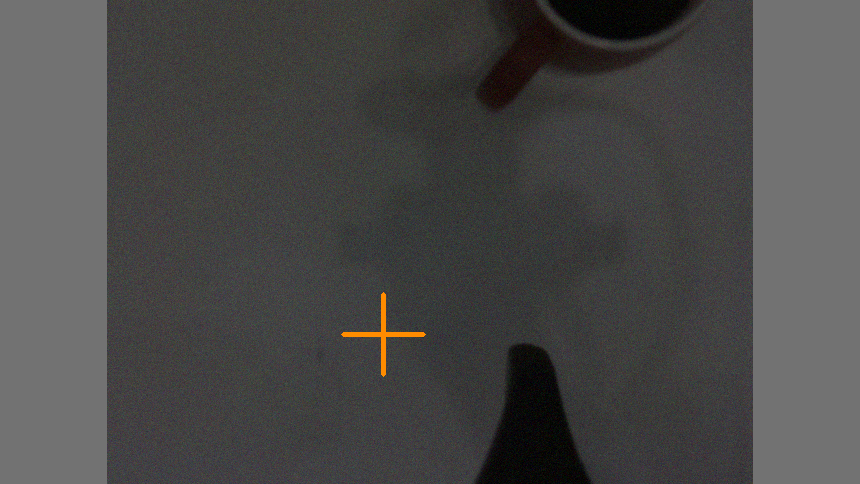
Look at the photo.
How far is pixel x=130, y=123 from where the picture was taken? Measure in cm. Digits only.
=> 36.8
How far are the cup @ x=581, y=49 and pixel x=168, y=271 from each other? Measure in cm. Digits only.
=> 27.7
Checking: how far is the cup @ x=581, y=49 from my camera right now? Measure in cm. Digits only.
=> 26.1
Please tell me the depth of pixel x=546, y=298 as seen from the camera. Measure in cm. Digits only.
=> 36.7
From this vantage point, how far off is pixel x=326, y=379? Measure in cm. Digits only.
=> 39.3
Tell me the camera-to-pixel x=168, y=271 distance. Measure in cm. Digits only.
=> 38.7
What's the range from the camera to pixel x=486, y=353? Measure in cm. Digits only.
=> 37.8
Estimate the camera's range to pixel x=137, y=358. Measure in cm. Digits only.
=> 40.2
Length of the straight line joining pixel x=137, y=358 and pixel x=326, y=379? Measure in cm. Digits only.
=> 12.4
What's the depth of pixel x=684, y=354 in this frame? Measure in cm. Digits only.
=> 36.6
